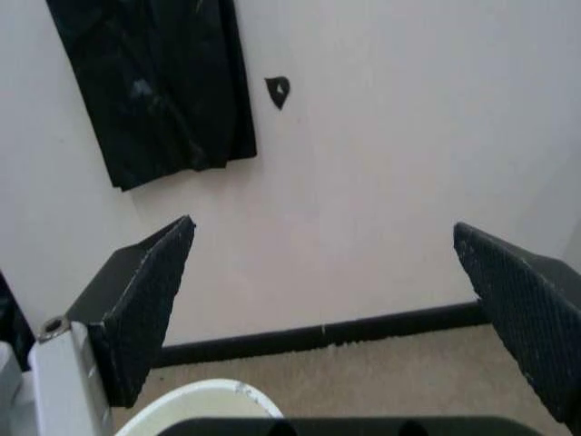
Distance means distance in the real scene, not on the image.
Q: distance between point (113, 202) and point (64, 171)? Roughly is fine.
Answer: Straight line: 11 cm.
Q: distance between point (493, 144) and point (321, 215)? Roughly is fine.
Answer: Straight line: 36 cm.
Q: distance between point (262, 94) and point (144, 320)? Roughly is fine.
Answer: Straight line: 53 cm.
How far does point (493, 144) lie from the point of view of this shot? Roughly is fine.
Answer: Maybe 59 cm.
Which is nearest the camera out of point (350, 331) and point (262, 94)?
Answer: Point (262, 94) is in front.
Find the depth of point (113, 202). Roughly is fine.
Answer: The depth is 66 cm.
